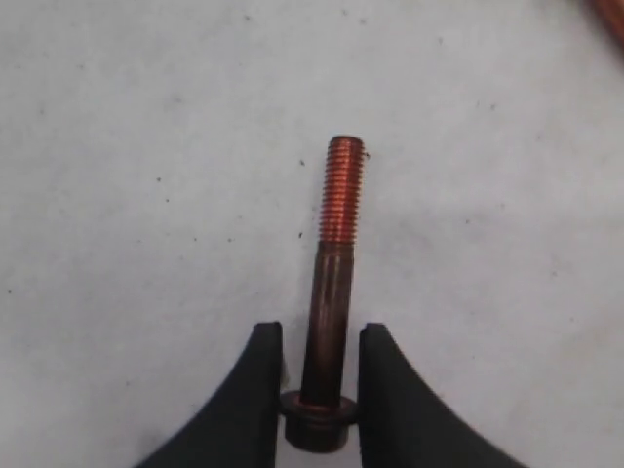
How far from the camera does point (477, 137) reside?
0.123 m

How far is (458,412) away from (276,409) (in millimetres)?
74

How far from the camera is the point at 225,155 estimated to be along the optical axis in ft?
0.400

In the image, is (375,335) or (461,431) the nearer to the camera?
(461,431)

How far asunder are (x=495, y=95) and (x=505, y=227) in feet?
0.113

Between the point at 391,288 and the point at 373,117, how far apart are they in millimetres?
45

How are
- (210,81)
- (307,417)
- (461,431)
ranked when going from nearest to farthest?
1. (461,431)
2. (307,417)
3. (210,81)

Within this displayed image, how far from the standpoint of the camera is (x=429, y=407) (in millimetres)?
79

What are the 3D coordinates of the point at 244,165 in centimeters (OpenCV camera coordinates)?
(-1.9, -1.2, 12.2)

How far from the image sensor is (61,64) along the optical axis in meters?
0.117

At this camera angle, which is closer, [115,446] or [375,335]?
[375,335]

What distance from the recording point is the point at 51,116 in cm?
11.9

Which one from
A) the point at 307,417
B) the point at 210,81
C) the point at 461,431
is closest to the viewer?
the point at 461,431

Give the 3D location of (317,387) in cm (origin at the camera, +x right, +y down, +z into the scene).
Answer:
(0.0, 3.8, 10.5)

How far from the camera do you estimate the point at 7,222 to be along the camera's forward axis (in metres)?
0.123

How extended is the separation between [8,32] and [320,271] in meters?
0.094

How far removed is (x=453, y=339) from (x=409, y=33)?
0.081 m

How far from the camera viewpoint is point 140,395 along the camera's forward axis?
13.0 centimetres

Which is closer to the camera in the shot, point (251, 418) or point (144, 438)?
point (251, 418)

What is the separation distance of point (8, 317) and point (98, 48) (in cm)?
7.3

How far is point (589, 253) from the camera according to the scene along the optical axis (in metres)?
0.129

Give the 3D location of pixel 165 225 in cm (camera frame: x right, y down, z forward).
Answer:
(-3.9, 0.3, 12.4)

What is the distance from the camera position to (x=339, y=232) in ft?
0.358
